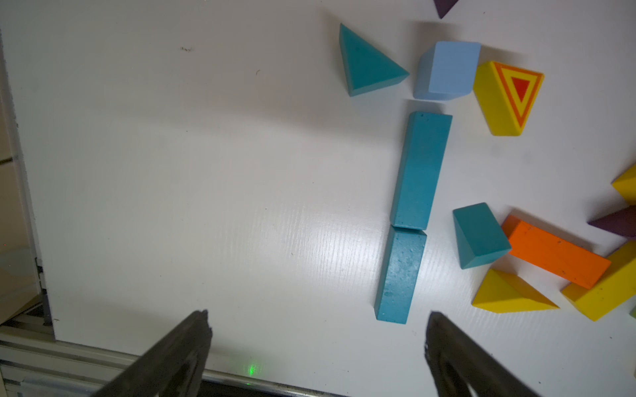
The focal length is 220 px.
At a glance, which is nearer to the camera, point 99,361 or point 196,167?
point 196,167

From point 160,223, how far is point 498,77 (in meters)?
0.309

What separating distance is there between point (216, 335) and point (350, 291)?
6.32 inches

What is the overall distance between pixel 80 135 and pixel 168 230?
0.371 feet

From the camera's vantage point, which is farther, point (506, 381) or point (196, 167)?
point (196, 167)

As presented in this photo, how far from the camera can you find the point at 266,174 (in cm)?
20.5

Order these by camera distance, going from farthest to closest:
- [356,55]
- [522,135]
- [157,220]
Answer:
1. [157,220]
2. [522,135]
3. [356,55]

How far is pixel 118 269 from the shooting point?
0.241m

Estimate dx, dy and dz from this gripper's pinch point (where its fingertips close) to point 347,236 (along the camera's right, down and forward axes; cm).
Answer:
(2.9, -1.5, 11.9)

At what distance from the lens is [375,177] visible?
0.199m

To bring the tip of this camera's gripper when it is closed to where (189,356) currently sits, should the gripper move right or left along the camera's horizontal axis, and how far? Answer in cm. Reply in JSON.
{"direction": "left", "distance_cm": 4.7}

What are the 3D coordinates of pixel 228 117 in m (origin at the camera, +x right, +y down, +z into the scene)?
(-0.078, -0.066, 0.195)

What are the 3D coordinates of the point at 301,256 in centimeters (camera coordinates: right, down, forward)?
(-1.6, 5.5, 22.2)

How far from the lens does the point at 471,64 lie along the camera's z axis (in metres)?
0.148

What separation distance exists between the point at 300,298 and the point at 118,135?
228 mm

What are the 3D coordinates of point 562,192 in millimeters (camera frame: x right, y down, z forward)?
(213, -5, 192)

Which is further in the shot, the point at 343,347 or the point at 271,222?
the point at 343,347

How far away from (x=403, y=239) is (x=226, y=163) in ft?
0.568

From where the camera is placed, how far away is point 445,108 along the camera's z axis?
0.182 meters

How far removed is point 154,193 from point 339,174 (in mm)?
181

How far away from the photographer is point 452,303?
0.737 feet

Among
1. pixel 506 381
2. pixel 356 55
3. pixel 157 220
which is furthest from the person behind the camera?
pixel 157 220

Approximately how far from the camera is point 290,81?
18.5cm

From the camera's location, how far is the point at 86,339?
0.880 feet

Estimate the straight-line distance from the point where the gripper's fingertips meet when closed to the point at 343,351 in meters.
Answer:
0.189

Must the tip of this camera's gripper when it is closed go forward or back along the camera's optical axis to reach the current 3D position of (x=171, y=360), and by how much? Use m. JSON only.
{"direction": "back", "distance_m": 0.023}

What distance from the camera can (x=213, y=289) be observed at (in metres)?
0.239
